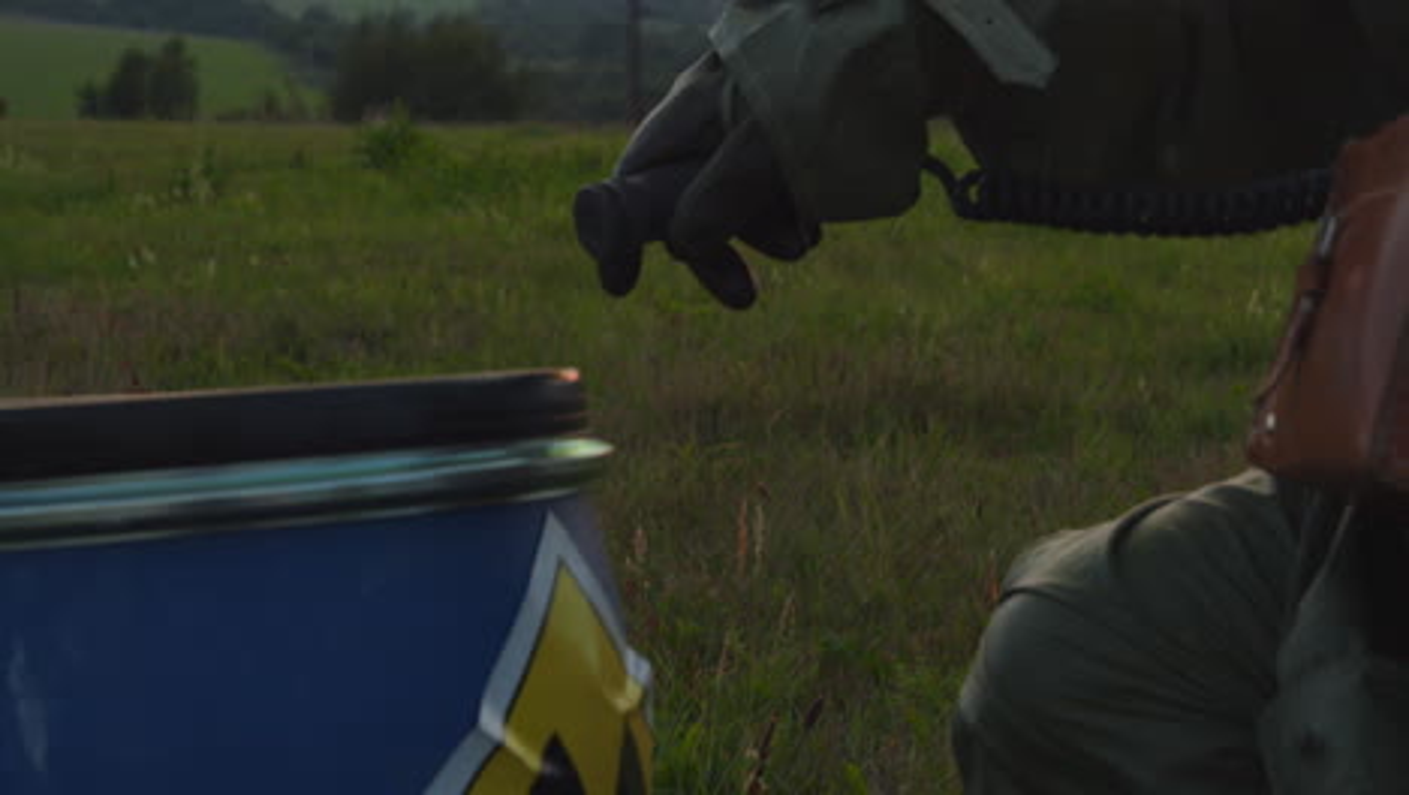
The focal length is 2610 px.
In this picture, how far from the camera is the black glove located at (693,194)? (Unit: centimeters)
169.3 centimeters

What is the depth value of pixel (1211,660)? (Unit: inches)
67.3 inches

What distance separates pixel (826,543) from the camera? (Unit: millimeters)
1819 millimeters

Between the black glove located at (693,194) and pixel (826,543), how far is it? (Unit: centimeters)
28.1 centimeters

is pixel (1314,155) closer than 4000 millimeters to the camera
yes

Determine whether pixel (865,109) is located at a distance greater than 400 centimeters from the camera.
no

